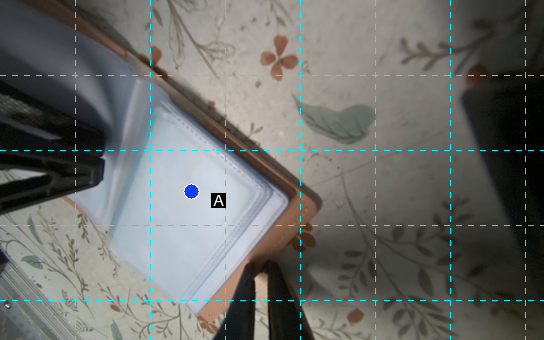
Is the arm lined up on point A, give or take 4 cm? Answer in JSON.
{"value": false}
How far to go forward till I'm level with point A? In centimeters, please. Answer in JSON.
{"value_cm": 1.1}
